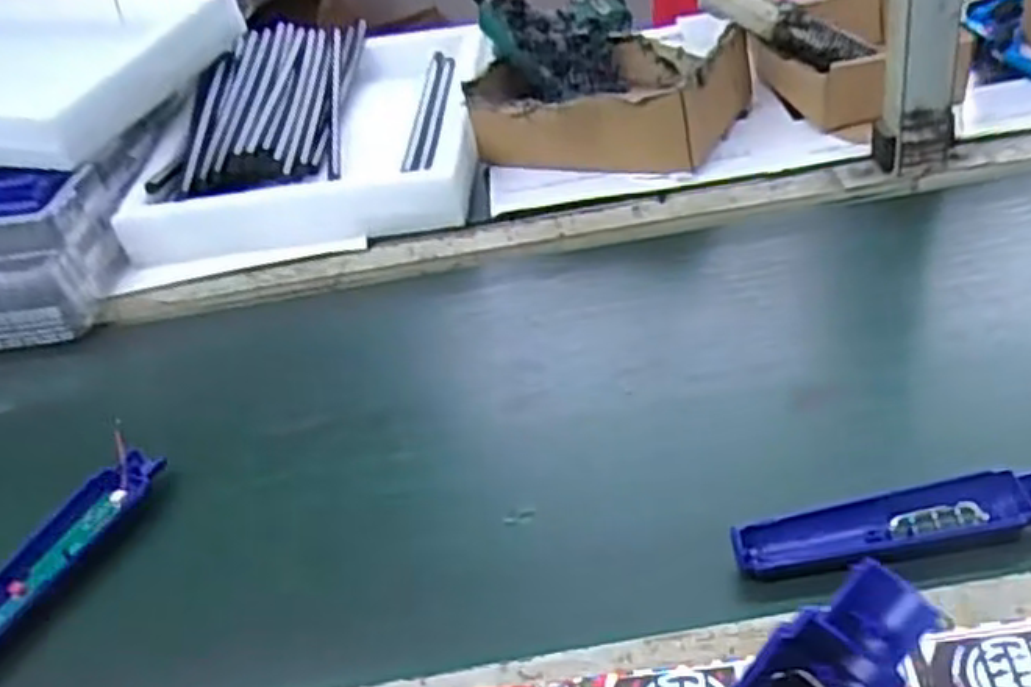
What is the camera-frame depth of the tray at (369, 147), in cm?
92.9
